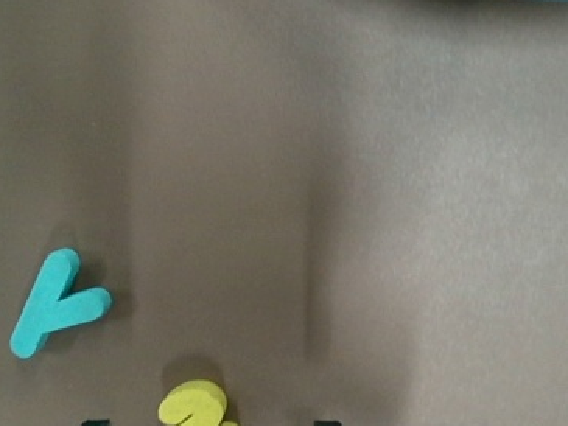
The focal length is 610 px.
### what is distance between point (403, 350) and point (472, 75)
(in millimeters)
Close to 80 mm.

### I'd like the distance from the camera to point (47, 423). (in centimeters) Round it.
Point (47, 423) sits about 19 cm away.

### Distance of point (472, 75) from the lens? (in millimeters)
168 mm, roughly.

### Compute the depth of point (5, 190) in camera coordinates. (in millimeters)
179 mm, roughly.

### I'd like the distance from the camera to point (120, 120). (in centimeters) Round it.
Its depth is about 17 cm.

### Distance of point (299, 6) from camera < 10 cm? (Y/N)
N

